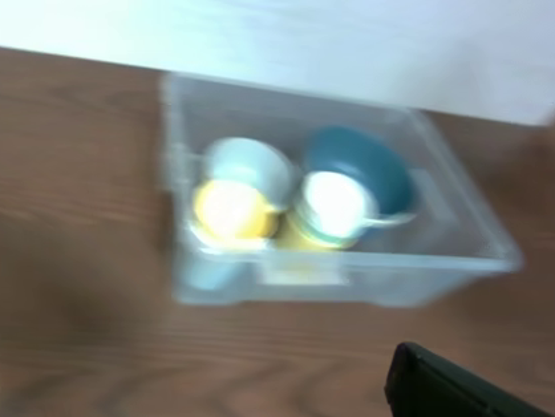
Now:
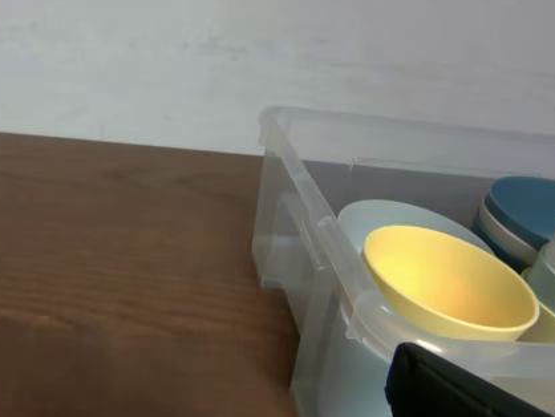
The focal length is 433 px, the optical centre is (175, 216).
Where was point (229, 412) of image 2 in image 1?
[133, 267]
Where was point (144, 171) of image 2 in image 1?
[80, 87]
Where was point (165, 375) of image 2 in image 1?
[97, 248]
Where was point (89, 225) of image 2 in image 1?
[42, 140]
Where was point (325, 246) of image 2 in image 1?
[179, 195]
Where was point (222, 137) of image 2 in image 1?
[144, 55]
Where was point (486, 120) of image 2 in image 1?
[348, 54]
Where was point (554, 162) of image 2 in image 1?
[361, 109]
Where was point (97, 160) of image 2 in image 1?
[41, 74]
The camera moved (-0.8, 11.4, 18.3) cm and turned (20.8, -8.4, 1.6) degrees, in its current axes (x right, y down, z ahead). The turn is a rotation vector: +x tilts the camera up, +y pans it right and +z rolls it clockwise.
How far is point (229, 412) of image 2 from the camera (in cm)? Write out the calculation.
In image 1: (133, 267)
Lens distortion: small
Without the rotation = (133, 267) rotated by (-20.8, 8.4, -1.6) degrees = (200, 442)
Shift in y = 442 - 412 = 30 px
Pixels from centre = 442 - 216 = 226 px
Depth = (focal length · move down - pixels from centre · move ahead) / shift = (433 · 11.4 - 226 · 18.3) / 30 = (4936.2 - 4135.8) / 30 = 800.4 / 30 = 26.7 cm
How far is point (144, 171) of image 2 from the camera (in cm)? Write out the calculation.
In image 1: (80, 87)
Lens distortion: small
Without the rotation = (80, 87) rotated by (-20.8, 8.4, -1.6) degrees = (147, 251)
Shift in y = 251 - 171 = 80 px
Pixels from centre = 251 - 216 = 35 px
Depth = (focal length · move down - pixels from centre · move ahead) / shift = (433 · 11.4 - 35 · 18.3) / 80 = (4936.2 - 640.5) / 80 = 4295.7 / 80 = 53.7 cm
